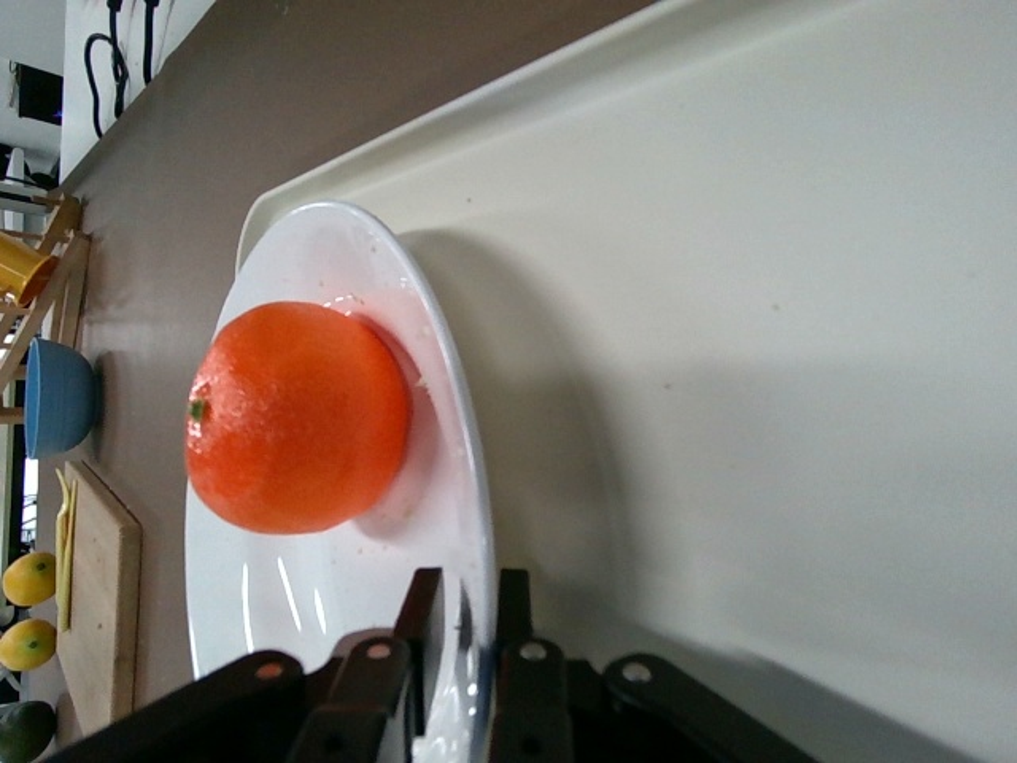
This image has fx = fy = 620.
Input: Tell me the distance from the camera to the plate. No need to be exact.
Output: 252 mm.
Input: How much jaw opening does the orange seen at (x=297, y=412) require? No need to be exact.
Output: 63 mm.
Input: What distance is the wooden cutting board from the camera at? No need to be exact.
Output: 554 mm.
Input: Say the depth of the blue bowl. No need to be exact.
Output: 640 mm.
